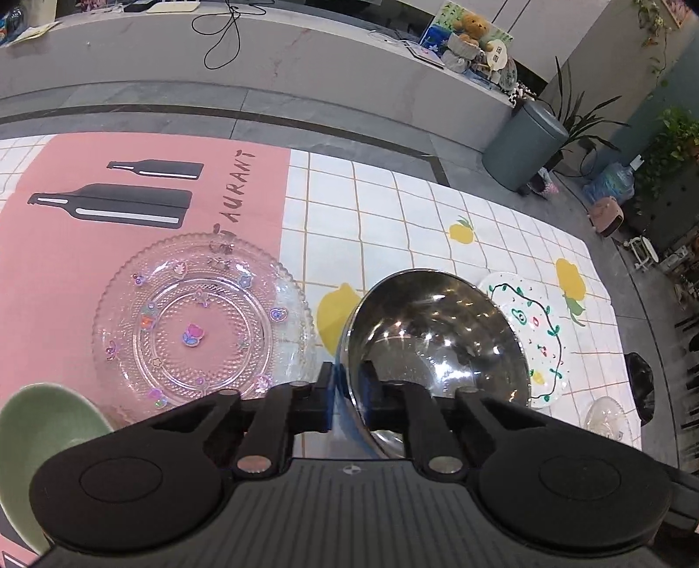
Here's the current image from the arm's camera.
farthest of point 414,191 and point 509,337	point 414,191
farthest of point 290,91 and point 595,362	point 290,91
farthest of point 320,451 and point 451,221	point 451,221
